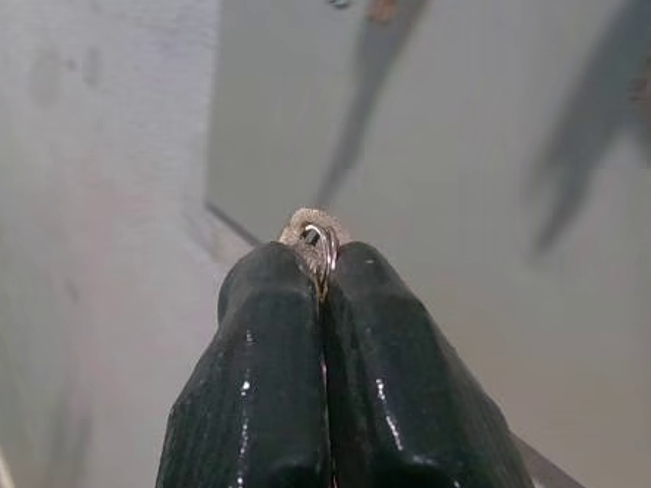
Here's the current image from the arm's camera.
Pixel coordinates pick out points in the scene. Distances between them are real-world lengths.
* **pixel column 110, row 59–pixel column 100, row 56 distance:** 0.017m
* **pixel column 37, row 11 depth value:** 0.431m
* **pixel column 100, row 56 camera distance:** 0.345m
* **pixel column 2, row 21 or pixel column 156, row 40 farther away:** pixel column 2, row 21
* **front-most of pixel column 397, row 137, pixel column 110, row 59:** pixel column 397, row 137
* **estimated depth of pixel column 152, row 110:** 0.300m
